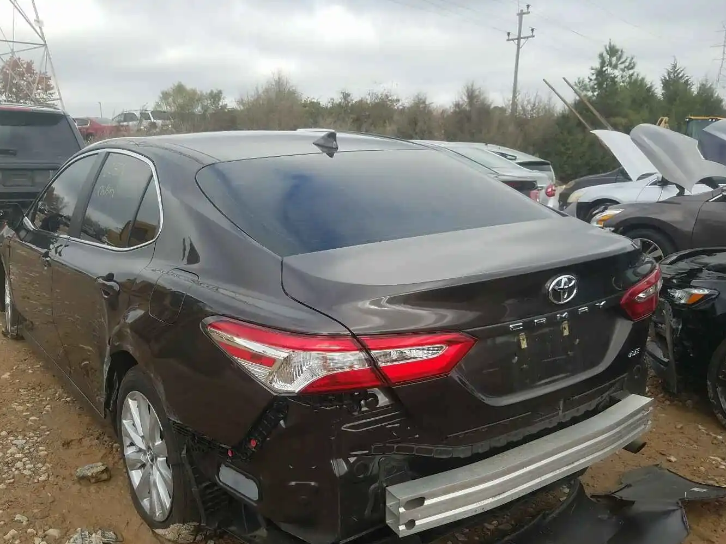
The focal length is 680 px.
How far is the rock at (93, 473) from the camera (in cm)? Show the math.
Edge pixels: (75, 476), (110, 469)
Actual size ≈ 17.7 cm
Apparent size = sqrt((110 - 75)^2 + (476 - 469)^2) = 36 px
Depth = focal length * actual size / apparent size = 680 * 17.7 / 36 = 334.3 cm
